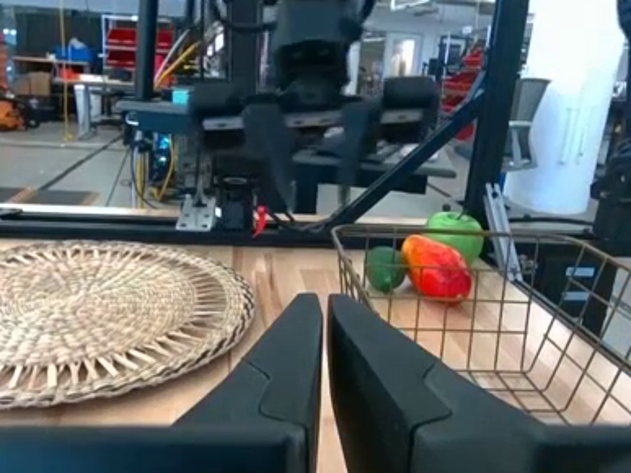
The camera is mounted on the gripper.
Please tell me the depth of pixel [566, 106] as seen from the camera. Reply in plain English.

282.8 cm from the camera.

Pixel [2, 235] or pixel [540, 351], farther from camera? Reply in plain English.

Probably pixel [2, 235].

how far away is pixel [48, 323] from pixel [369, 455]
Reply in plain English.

Estimated: 36.3 cm.

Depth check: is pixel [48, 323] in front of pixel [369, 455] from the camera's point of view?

No.

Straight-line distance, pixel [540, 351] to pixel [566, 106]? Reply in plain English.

roughly 276.8 cm

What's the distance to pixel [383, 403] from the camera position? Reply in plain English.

About 6.8 cm from the camera.

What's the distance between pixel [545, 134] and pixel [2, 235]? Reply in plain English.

roughly 291.9 cm

